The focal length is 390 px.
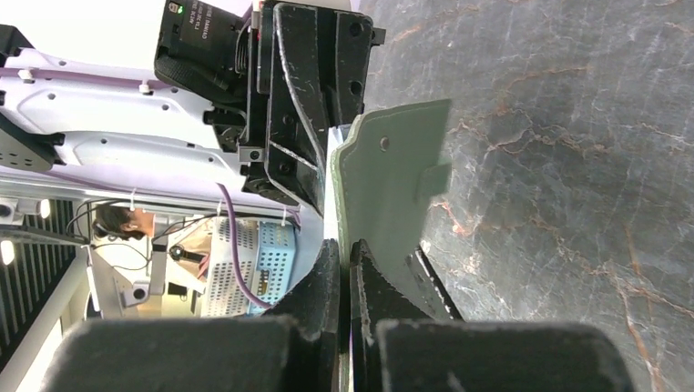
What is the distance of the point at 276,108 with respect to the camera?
0.746 ft

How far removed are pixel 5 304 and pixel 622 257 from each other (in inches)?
205.23

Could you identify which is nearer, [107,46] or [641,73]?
[641,73]

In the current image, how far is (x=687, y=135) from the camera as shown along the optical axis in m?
0.150

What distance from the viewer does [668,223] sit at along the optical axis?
152mm

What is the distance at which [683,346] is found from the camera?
14.2cm

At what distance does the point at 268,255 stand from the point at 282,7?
69.8 centimetres

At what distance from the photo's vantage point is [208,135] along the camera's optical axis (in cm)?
37.5

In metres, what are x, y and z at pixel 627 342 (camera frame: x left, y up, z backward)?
(-0.118, -0.061, -0.161)

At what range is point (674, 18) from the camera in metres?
0.161

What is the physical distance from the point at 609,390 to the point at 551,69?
0.764 ft

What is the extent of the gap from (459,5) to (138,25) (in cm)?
57.9

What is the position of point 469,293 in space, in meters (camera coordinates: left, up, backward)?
(-0.085, -0.067, -0.270)

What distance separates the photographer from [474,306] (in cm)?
26.2

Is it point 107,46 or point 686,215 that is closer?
point 686,215

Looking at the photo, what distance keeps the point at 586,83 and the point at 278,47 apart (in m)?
0.163

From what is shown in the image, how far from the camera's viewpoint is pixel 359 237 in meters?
0.149

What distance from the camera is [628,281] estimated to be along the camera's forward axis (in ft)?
0.539

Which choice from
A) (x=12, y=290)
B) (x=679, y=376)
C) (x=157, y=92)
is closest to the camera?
(x=679, y=376)

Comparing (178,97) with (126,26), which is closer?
(178,97)

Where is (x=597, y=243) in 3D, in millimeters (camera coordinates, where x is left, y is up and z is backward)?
(-117, -22, -180)

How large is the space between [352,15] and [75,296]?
236.17 inches

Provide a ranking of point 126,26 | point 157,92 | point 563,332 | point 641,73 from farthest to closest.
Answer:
point 126,26 > point 157,92 > point 641,73 > point 563,332
